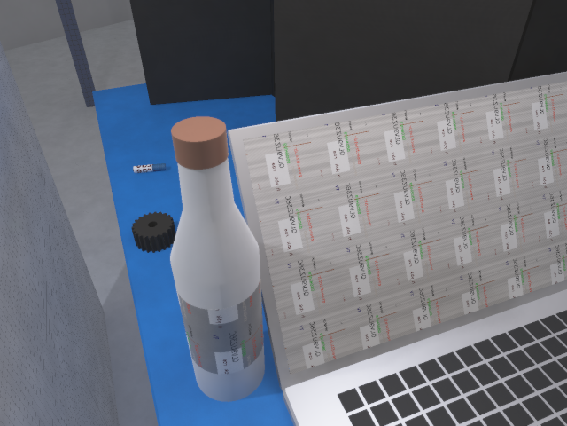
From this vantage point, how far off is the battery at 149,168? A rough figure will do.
63 cm.
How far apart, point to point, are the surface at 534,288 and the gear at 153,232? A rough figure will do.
40 cm.
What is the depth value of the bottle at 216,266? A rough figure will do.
27 cm.
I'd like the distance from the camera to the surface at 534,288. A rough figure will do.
43 cm.
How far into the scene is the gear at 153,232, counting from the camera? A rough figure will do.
50 cm.
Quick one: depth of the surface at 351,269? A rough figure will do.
37 cm.
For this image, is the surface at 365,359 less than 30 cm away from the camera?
No.
